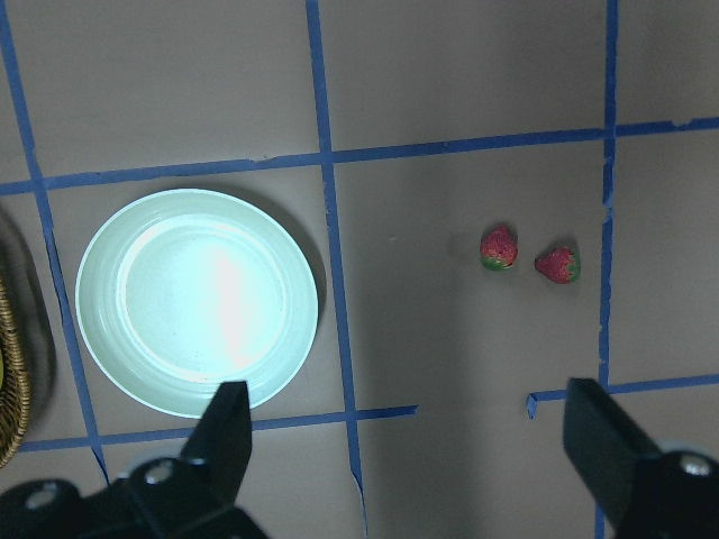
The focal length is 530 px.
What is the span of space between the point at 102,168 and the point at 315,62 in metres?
0.192

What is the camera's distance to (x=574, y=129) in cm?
43.4

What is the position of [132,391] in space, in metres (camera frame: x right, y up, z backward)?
(-0.203, -0.107, -0.452)

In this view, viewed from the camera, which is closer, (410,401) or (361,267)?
(361,267)

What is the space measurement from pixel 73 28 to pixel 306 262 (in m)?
0.251

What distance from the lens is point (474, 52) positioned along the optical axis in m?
0.416

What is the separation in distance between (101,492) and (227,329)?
0.361m

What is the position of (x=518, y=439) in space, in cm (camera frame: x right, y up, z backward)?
(14.3, -16.4, -50.0)

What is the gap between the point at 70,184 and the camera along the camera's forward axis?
16.83 inches

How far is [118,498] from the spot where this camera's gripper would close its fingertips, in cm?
8.6

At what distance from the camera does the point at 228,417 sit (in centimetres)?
12.6

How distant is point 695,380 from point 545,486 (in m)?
0.175

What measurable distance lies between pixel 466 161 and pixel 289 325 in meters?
0.204

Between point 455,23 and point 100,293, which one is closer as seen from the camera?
point 455,23

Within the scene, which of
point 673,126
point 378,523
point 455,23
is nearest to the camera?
point 455,23

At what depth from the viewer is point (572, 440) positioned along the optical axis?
0.140 metres

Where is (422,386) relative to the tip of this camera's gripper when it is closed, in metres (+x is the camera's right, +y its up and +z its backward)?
(0.039, -0.071, -0.324)

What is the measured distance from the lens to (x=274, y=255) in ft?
1.434

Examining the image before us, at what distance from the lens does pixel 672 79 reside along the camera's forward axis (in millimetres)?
428

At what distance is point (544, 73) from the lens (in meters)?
0.422

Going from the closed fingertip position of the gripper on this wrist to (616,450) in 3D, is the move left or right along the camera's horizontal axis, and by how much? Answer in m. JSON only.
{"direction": "right", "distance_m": 0.042}

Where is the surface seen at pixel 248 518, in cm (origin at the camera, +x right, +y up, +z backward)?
(-1.8, -3.8, -7.9)

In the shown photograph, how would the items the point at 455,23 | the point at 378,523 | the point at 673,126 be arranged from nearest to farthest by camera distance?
the point at 455,23 → the point at 673,126 → the point at 378,523

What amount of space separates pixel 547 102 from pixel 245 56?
244mm

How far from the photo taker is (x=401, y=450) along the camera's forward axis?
0.498 meters

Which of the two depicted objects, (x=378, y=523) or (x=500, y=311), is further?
(x=378, y=523)

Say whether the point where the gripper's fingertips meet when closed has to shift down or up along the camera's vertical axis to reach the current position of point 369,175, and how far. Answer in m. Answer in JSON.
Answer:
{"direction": "up", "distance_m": 0.115}
